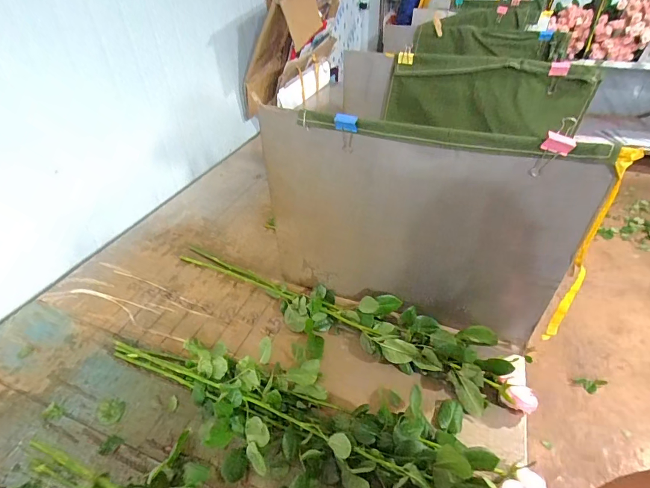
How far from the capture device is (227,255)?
0.915 m

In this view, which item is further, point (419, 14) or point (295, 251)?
point (419, 14)

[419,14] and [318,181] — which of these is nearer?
[318,181]

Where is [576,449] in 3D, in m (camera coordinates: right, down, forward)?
(0.857, 0.699, 1.259)

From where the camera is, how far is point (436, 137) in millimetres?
492

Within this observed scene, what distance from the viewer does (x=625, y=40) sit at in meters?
1.944

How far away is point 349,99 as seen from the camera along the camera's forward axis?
97.3cm

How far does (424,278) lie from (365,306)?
0.124m

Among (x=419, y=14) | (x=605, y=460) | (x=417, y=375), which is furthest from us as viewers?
(x=419, y=14)

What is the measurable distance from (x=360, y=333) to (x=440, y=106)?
1.909ft

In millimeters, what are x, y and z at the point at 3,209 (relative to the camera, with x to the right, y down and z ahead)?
(-767, -81, 883)

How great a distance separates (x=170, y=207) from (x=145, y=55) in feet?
1.562

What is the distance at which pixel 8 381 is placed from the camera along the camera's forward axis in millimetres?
643

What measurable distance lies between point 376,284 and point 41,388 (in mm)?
622

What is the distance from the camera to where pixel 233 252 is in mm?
929

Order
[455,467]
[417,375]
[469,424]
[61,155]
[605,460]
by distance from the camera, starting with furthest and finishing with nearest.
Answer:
1. [605,460]
2. [61,155]
3. [417,375]
4. [469,424]
5. [455,467]

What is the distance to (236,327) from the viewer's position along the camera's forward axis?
73.0 cm

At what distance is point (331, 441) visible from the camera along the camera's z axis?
511mm

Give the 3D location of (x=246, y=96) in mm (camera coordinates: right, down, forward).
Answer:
(-309, -579, 1453)

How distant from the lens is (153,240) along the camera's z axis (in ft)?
3.103

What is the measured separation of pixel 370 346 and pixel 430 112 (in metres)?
0.599

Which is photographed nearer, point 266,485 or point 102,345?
point 266,485

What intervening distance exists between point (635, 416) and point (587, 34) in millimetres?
1944
